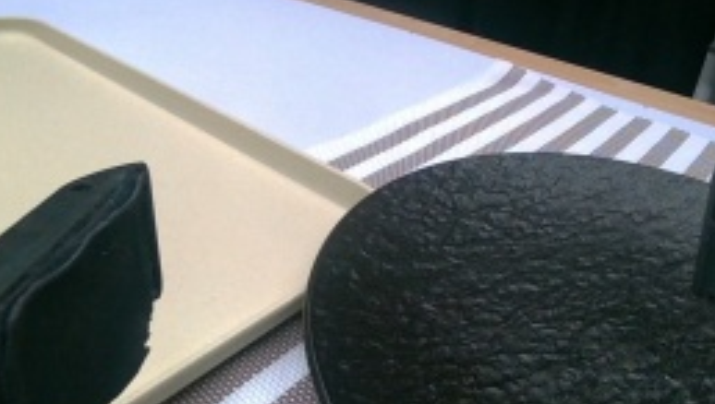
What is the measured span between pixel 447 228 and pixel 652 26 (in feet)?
5.901

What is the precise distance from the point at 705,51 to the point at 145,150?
1.797 meters

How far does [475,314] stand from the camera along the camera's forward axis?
0.206 m

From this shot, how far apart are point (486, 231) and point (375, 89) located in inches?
6.84

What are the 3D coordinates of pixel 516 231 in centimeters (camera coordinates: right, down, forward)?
(6.5, 1.1, 24.5)

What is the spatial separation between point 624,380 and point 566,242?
6.8cm

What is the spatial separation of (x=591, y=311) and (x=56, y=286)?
0.609ft

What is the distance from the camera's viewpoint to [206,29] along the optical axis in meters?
0.484

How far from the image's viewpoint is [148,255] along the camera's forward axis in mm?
88

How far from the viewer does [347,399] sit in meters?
0.159

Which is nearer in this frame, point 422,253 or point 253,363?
point 253,363

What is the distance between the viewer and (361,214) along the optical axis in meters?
0.231

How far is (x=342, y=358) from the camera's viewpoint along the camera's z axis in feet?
0.565

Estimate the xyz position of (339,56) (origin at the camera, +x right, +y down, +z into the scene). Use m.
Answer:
(-0.013, -0.109, 0.442)

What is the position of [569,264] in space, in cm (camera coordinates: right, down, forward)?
(8.2, 2.4, 23.2)

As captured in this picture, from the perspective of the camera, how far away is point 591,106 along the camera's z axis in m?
0.382

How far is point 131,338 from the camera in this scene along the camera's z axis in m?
0.084

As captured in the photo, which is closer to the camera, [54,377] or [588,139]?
[54,377]

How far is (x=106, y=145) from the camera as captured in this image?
30.6cm

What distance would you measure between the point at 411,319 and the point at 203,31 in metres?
0.360

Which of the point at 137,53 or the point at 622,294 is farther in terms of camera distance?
the point at 137,53

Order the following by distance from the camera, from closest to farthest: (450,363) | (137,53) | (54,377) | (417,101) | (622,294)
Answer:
(54,377) → (450,363) → (622,294) → (417,101) → (137,53)

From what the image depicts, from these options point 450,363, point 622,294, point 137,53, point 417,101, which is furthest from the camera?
point 137,53
